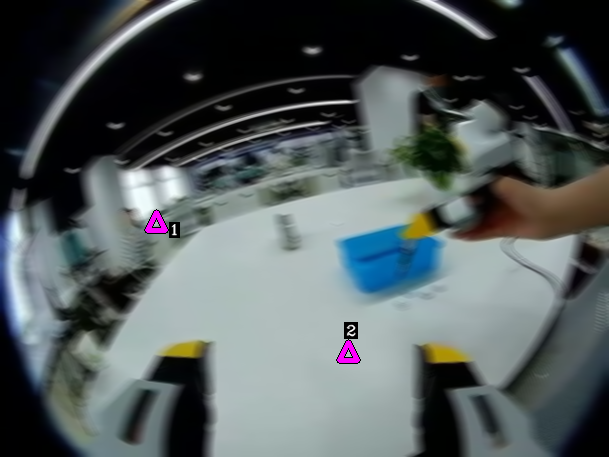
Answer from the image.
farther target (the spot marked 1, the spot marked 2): The spot marked 1
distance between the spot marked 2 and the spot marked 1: 3.48 m
